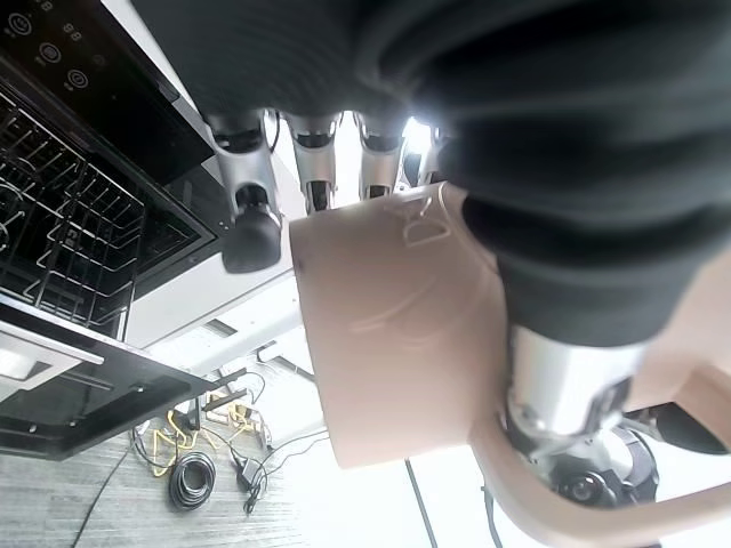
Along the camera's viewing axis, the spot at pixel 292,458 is 140.9 cm out.
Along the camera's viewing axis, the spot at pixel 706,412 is 8.4 cm out.
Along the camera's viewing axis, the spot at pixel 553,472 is 17.8 cm out.
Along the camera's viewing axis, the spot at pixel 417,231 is 9.8 cm out.
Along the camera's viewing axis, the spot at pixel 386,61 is 5.7 cm out.
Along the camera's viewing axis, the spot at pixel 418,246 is 9.6 cm out.
